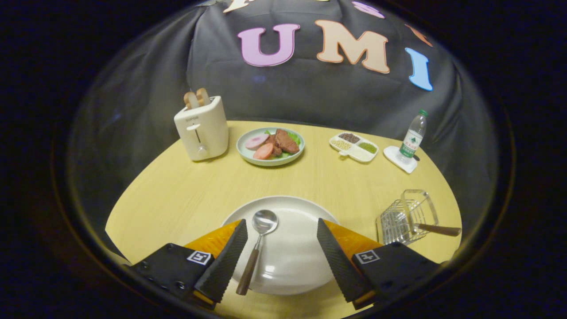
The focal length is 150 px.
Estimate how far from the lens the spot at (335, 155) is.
About 45.1 cm.
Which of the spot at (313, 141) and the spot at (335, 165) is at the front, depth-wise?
The spot at (335, 165).
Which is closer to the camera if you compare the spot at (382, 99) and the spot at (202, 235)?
The spot at (202, 235).
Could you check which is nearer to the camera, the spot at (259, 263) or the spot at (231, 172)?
The spot at (259, 263).
